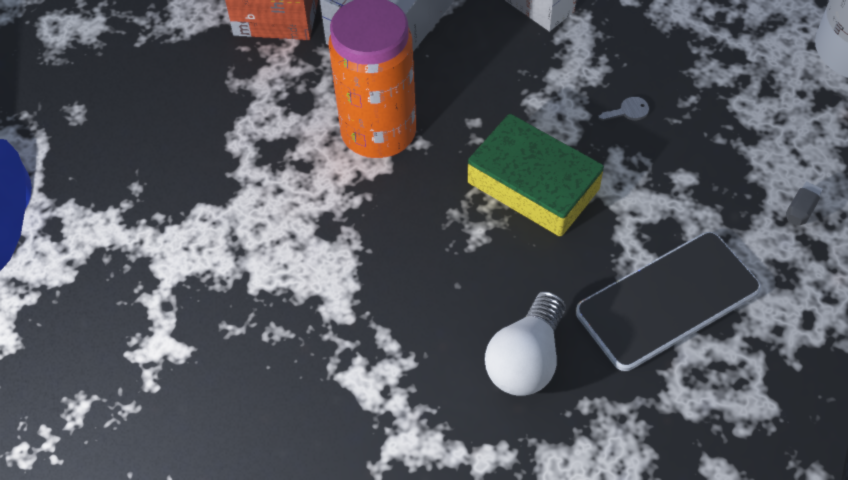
Teleop here, how wide is the bulb so I can set the jaws in centimeters? Tell me briefly. Measured across, the bulb comes to 4.7 cm.
Which is the more distant of the key and the bulb? Use a full sentence. Comparing how far the key and the bulb are from the camera, the farther is the key.
What distance separates the plug from the camera in centimeters? Use a full sentence. Looking through the camera, the plug is about 97.7 cm away.
What's the end-to-end length of the bulb in centimeters? Use a full sentence. From one end to the other, the bulb is roughly 7.0 cm.
